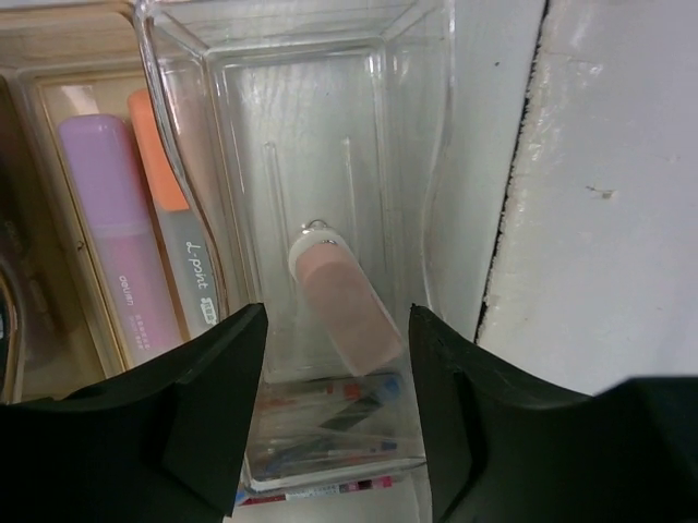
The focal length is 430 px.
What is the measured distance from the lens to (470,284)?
8.08 inches

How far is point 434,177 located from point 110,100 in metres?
0.136

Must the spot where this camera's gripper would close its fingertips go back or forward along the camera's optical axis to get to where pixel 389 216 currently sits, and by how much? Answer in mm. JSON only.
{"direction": "forward", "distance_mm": 43}

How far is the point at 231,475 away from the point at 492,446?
0.078 metres

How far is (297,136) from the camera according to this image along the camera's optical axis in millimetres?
178

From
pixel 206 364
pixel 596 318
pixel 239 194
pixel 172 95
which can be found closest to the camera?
pixel 206 364

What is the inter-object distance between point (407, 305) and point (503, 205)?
6.4 cm

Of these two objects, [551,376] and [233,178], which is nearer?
[233,178]

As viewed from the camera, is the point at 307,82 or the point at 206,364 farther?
the point at 307,82

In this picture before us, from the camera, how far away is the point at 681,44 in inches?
6.70

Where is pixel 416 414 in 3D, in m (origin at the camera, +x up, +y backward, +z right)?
(-0.081, -0.227, 0.034)

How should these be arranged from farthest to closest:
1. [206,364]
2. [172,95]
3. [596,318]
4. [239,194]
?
[596,318] → [239,194] → [172,95] → [206,364]

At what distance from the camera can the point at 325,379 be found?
21.6cm

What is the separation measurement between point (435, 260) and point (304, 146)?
0.079m

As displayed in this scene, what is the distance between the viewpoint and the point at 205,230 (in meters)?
0.175

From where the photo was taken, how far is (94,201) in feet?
0.540

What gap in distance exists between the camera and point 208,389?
0.310ft

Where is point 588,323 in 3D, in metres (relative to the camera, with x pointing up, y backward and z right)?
(-0.030, -0.211, 0.117)

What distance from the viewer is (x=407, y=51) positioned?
0.170 m

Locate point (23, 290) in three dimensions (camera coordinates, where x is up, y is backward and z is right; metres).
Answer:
(-0.011, -0.168, -0.131)

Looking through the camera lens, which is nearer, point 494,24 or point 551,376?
point 494,24

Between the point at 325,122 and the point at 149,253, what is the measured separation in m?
0.091

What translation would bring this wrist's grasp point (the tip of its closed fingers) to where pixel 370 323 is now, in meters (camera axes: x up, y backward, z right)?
(-0.005, -0.019, 0.013)

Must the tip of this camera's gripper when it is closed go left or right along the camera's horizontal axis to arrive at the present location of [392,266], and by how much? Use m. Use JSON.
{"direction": "right", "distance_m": 0.025}

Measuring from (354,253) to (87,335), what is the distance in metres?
0.132

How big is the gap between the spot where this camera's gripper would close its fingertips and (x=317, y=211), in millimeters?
58

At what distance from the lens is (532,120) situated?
178 millimetres
